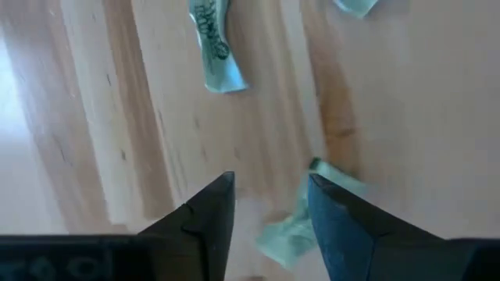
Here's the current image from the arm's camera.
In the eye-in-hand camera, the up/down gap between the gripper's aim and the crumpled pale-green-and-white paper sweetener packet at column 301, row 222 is 29 millimeters down.
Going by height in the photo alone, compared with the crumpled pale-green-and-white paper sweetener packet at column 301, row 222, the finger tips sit higher.
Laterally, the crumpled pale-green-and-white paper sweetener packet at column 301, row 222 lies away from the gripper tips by 16 millimeters to the right.
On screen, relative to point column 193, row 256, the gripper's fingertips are higher.
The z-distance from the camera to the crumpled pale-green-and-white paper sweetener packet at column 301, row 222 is 132 millimeters.
